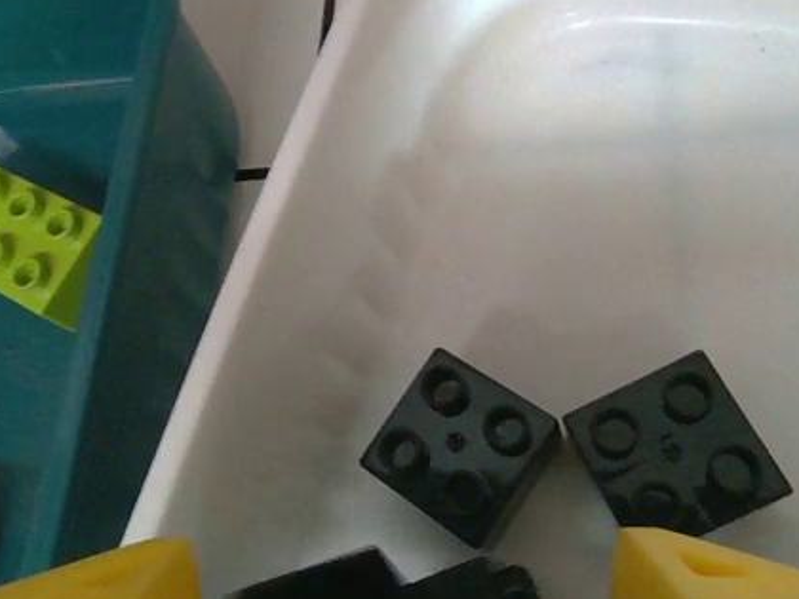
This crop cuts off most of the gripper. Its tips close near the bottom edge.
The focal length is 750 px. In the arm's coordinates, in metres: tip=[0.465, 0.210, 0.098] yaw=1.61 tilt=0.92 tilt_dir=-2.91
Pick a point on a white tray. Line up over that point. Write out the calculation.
White tray: at (691, 118)
Where the gripper would land: (468, 594)
Offset right in the image ≈ 0.060 m
Offset up in the image ≈ 0.112 m
Image right, in the arm's axes = (cos(yaw), sin(yaw)) = (cos(1.61), sin(1.61)) = (-0.039, 0.999)
Image up, in the arm's axes = (-sin(yaw), cos(yaw)) = (-0.999, -0.039)
Move = offset right × image right + offset up × image up = 0.060 × (-0.039, 0.999) + 0.112 × (-0.999, -0.039) = (-0.114, 0.056) m
Goal = tip + move = (0.465, 0.210) + (-0.114, 0.056) = (0.351, 0.266) m
Distance to move = √((-0.114)² + 0.056²) = 0.127 m
Lined up already (within 0.02 m)? 0.127 ≥ 0.02, so no
